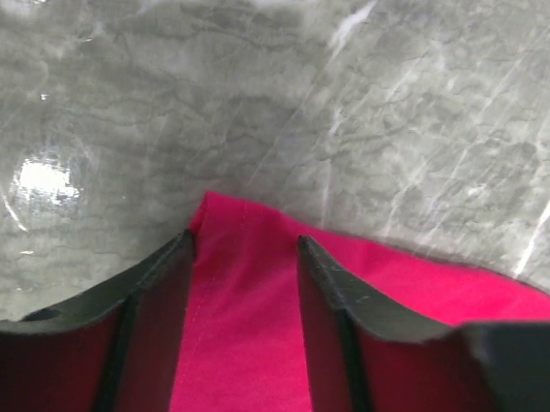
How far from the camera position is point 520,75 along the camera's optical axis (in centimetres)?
16.7

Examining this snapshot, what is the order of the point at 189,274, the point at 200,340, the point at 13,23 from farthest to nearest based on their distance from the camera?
the point at 200,340 → the point at 189,274 → the point at 13,23

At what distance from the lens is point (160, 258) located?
11.3cm

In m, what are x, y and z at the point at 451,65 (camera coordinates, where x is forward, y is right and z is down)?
(0.155, 0.068, -0.054)

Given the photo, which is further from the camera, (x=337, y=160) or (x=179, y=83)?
(x=337, y=160)

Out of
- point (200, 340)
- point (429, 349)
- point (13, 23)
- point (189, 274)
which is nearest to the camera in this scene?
point (429, 349)

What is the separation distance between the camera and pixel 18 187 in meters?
0.13

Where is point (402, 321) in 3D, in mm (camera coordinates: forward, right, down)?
(74, 23, 21)

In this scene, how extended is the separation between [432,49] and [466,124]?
0.123 feet

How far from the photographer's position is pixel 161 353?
102 mm

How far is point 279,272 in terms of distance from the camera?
168 millimetres

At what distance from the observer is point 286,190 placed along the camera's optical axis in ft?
0.51

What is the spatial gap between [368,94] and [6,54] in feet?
0.39

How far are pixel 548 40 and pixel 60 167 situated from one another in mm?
191

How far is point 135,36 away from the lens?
0.12m

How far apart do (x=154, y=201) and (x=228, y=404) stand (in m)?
0.11

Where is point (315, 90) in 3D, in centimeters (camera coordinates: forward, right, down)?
(14.3, 1.4, -4.1)

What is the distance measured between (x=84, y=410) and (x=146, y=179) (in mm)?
87

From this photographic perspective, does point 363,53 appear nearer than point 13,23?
No

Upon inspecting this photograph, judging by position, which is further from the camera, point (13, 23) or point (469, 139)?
point (469, 139)

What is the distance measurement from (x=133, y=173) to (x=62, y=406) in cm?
9.0

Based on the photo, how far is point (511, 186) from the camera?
0.628ft

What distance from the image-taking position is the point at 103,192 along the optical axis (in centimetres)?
13.6
